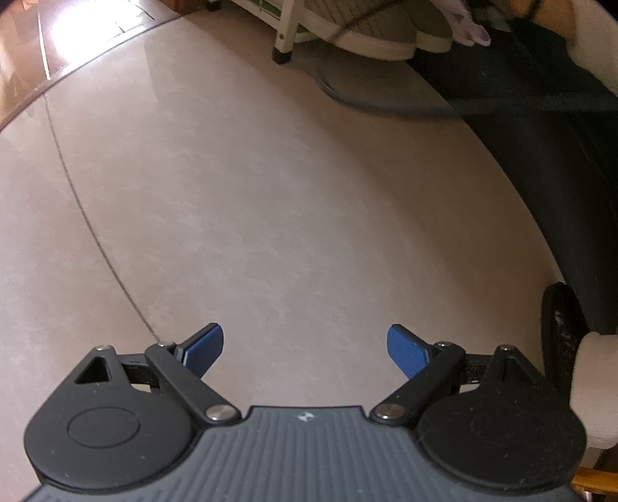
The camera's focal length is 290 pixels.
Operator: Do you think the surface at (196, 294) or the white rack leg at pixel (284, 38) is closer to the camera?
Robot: The surface at (196, 294), I think.
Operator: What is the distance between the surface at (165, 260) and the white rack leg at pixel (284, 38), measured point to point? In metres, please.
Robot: About 0.249 m, straight-line.
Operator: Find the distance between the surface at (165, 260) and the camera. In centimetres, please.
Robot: Its depth is about 19.7 cm.
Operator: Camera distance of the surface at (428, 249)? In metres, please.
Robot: Roughly 0.260 m from the viewpoint.
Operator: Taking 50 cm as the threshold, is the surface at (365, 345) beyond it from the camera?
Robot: no
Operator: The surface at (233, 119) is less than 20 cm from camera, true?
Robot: no
